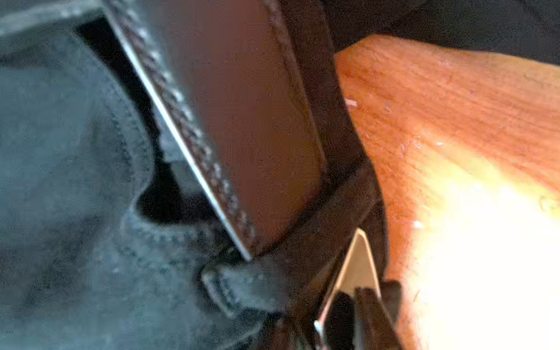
What's the distance to the spot at pixel (x=525, y=116) from the camera position? Round it. Don't use digits.
Thirteen centimetres.
What depth would a depth sensor at the camera report for the spot at pixel (x=449, y=149)? Round it. Don't use digits.
Fifteen centimetres.
Need depth of the spot at pixel (x=457, y=23) from the camera. Round it. Don't use digits.
Fourteen centimetres.
the depth at the spot at pixel (x=108, y=337)? Round it. Don't use digits.
Eleven centimetres.
In three-dimensional space, how far apart are the spot at pixel (x=483, y=21) and the spot at pixel (x=457, y=23)? Round it. Don't use digits.
One centimetre.
How far away does the spot at pixel (x=483, y=21) sit from the point where this was shot? Round it. Don't use digits.
Thirteen centimetres.
Measure how far the spot at pixel (x=525, y=116) and the spot at pixel (x=449, y=149) are from each other. Round it. Don't use digits.
Four centimetres.
Depth of the spot at pixel (x=383, y=15) from the viewer? Round it. Don't use digits.
Fifteen centimetres.
